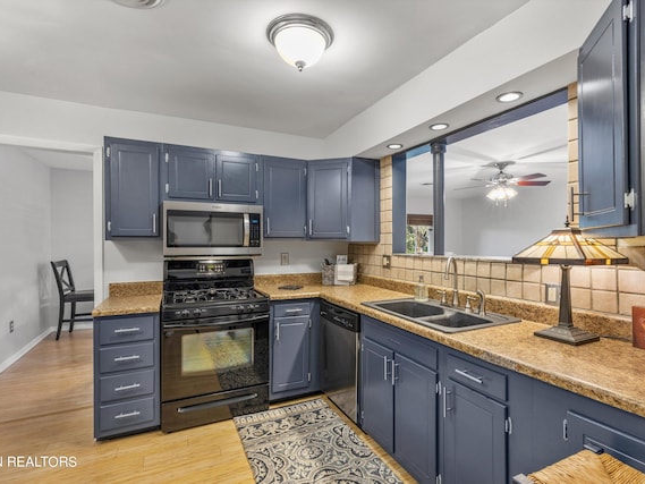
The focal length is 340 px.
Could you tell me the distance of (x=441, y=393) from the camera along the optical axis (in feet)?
5.36

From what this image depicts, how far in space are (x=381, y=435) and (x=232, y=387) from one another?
1165 millimetres

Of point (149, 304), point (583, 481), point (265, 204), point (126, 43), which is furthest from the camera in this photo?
point (265, 204)

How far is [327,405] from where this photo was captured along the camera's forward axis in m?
2.76

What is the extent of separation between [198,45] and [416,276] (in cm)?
218

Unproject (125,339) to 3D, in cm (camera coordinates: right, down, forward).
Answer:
(-133, 66, 238)

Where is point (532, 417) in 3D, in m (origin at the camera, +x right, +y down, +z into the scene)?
(0.76, 0.64, 1.21)

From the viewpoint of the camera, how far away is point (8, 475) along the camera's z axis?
6.73 ft

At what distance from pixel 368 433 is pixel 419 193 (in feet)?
17.4

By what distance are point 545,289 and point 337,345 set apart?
1463 millimetres

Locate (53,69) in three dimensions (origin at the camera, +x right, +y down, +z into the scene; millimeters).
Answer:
(-1730, -1114, 2297)

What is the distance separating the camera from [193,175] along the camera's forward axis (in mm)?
2921

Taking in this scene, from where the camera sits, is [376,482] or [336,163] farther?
[336,163]

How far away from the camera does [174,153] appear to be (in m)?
2.87

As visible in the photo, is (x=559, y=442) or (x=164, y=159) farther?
(x=164, y=159)

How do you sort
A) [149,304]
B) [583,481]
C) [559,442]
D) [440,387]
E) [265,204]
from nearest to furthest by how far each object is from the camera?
[583,481], [559,442], [440,387], [149,304], [265,204]

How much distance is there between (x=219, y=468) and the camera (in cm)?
205

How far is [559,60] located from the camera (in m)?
1.47

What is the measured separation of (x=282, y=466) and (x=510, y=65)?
2511mm

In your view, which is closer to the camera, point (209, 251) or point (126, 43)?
point (126, 43)

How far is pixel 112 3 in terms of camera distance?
1.65 metres

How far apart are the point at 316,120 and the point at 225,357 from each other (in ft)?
7.12

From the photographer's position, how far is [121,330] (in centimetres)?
237
